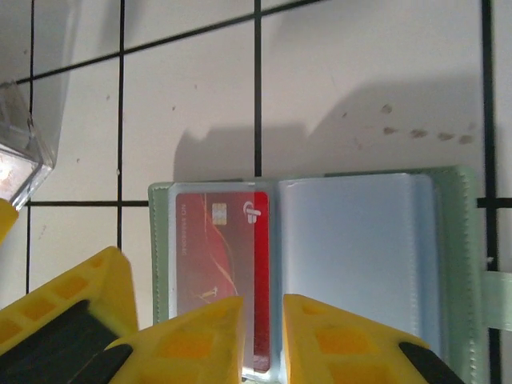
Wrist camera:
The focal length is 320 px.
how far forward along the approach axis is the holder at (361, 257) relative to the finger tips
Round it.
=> roughly 5 cm
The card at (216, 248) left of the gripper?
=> yes
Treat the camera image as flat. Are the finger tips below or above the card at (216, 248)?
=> below
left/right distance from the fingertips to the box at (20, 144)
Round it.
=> 18 cm left
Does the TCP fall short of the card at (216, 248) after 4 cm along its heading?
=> yes
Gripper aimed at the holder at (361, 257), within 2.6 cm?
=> no
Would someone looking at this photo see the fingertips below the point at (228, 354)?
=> no
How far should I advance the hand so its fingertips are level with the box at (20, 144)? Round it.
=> roughly 15 cm
